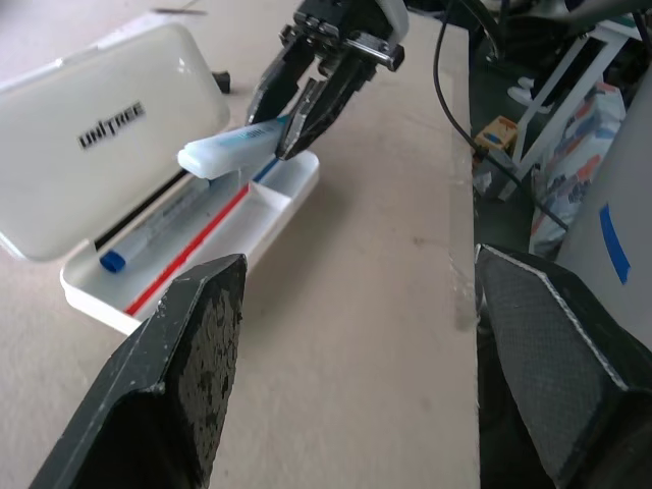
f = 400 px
> How far is the point at (290,195) from the point at (180,257)? Roughly is fine.
10 centimeters
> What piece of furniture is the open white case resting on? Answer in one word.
Table
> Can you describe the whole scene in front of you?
An open white case lies on a pale brown tabletop, with a few slim items inside it. Another black gripper reaches in from the top and holds a pale, light-blue and white object over the case, while my own dark gripper fingers show at the bottom of the view. Past the table's right edge there are cables, a white frame and a patterned bag.
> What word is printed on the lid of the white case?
The lid has "UNITREE" printed on it in dark letters.
> How far from the camera would you say the point at (180,257) is? Roughly is fine.
25 centimeters
